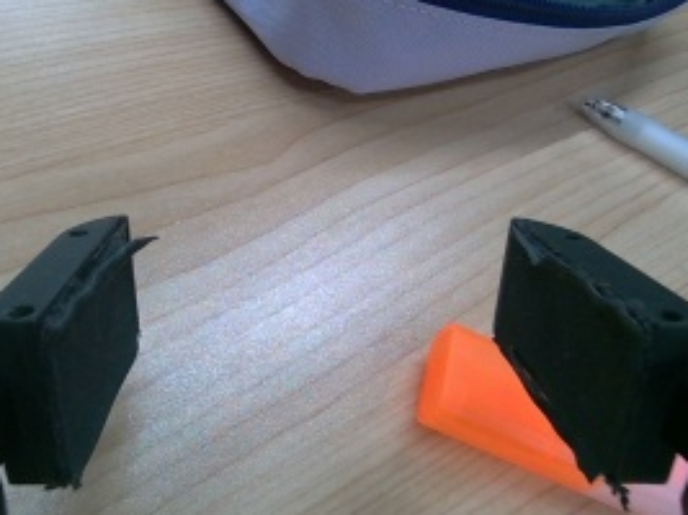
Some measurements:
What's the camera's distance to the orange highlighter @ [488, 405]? 121 millimeters.
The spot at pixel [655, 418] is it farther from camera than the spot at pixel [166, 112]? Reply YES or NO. NO.
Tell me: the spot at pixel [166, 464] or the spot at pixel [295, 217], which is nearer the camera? The spot at pixel [166, 464].
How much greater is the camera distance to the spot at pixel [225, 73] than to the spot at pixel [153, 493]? 69 millimeters.
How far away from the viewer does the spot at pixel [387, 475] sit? 122 millimeters.
